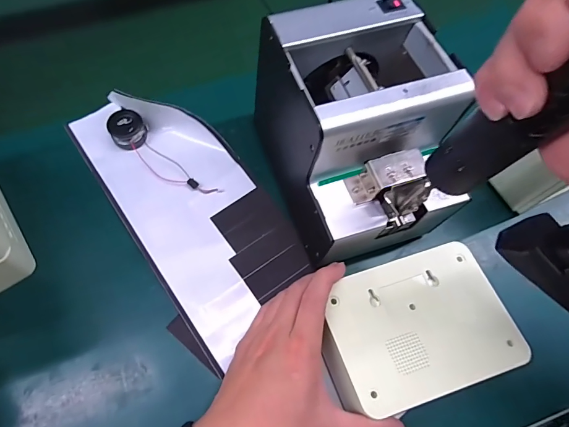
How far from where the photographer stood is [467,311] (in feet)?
1.015

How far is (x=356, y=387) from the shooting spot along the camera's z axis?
10.81 inches

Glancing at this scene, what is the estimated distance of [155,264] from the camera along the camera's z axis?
0.337m

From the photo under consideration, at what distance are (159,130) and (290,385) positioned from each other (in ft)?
0.984

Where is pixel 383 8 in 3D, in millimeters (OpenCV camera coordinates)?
(78, -166, 311)

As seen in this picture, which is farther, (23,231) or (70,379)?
(23,231)

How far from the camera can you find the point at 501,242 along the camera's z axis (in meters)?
0.252

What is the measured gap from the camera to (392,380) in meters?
0.280

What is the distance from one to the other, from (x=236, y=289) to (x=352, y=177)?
0.147m

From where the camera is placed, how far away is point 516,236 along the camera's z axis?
0.248 metres

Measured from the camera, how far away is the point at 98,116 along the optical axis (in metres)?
0.404

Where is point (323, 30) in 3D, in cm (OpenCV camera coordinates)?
(2.9, -14.4, 29.6)

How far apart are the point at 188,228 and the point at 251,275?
0.261 ft

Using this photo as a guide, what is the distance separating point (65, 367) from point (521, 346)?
1.220 feet

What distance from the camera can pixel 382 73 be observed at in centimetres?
35.8

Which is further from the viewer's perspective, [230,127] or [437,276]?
[230,127]

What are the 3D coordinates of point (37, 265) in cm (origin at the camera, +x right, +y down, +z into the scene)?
(-24.5, 5.2, 33.2)

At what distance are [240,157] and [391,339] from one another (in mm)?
234

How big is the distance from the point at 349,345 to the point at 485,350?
102 mm

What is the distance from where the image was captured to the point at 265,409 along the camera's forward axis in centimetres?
24.5

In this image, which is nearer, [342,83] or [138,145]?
[342,83]

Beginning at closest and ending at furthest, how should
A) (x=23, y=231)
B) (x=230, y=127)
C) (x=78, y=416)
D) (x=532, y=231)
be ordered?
1. (x=532, y=231)
2. (x=78, y=416)
3. (x=23, y=231)
4. (x=230, y=127)

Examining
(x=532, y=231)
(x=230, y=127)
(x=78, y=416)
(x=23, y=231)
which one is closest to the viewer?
(x=532, y=231)
